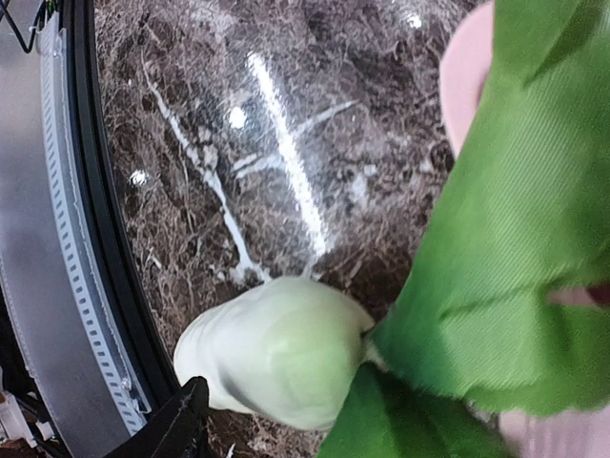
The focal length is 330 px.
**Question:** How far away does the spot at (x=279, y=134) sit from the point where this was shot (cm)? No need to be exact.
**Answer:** Around 15 cm

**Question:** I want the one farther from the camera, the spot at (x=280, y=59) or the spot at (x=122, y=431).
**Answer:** The spot at (x=122, y=431)

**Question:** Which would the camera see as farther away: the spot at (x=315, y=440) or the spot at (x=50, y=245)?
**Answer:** The spot at (x=50, y=245)

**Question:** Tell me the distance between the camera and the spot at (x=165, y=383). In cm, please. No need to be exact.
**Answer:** Around 22 cm

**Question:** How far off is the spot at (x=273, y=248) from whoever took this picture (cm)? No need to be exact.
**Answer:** Around 16 cm

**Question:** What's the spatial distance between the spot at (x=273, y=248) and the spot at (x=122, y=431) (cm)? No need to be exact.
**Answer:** Around 30 cm

